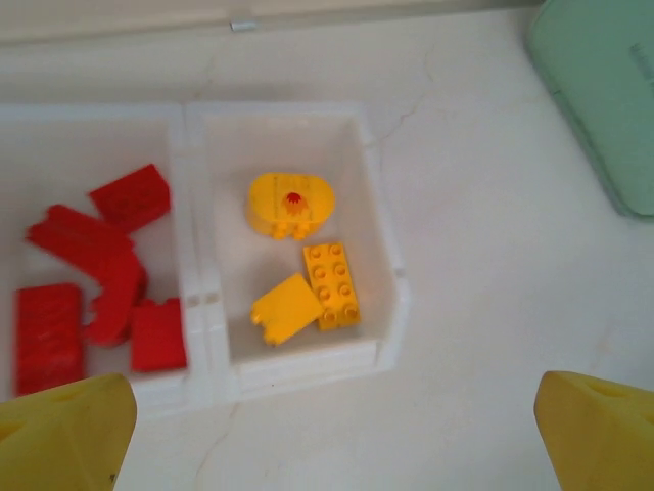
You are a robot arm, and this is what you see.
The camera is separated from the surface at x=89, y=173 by 28cm.
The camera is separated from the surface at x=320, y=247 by 31cm.
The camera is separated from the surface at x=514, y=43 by 46cm.
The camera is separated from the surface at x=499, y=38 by 46cm.
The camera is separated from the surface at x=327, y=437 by 28cm.
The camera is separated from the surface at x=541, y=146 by 42cm.
